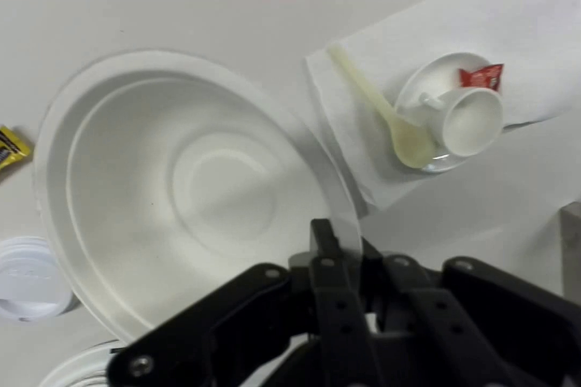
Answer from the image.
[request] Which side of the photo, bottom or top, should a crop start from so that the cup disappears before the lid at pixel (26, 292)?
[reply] top
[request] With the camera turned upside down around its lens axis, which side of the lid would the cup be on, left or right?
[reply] left
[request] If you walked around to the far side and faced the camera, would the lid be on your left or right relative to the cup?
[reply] right
